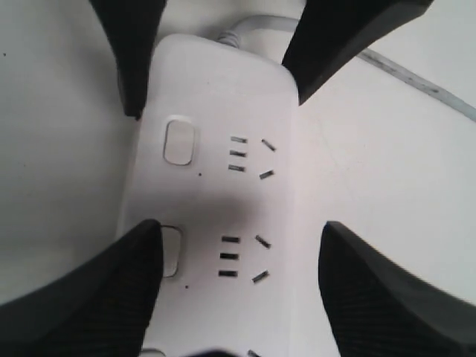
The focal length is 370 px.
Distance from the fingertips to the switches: 0.053 m.
